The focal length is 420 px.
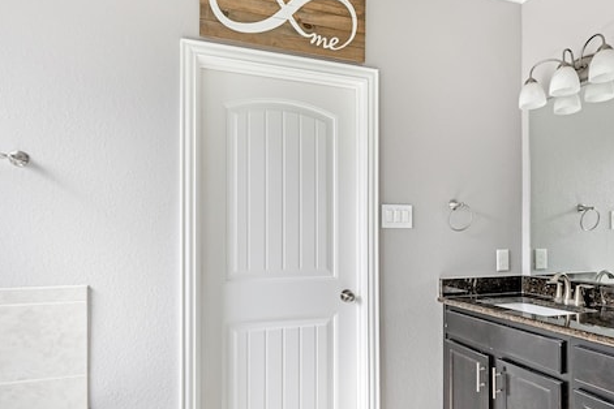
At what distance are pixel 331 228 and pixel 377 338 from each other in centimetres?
60

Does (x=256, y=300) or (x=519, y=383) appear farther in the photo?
(x=256, y=300)

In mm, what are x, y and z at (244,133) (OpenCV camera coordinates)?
(-285, -330, 2026)

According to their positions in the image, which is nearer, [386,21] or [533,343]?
[533,343]

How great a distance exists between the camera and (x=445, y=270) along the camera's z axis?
220 centimetres

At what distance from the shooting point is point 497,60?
7.78ft

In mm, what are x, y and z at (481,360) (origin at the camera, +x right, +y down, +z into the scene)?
(815, 726, 1842)

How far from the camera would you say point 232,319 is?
6.41ft

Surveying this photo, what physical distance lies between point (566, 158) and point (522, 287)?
30.1 inches

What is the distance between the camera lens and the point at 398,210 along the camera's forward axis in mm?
2133

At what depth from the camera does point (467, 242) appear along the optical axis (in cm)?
224

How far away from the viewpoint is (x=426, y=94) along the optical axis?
2.24m

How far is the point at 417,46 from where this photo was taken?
88.1 inches

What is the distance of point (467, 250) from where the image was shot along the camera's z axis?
224cm

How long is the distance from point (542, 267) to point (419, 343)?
2.73 feet

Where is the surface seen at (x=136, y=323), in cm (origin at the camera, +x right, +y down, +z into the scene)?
(-70, 50, 179)

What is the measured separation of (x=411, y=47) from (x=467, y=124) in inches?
20.3

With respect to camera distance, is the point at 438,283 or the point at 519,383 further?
the point at 438,283

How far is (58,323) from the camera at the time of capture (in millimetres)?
1696

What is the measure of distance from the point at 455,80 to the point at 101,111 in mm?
1748

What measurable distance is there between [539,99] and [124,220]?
205 centimetres
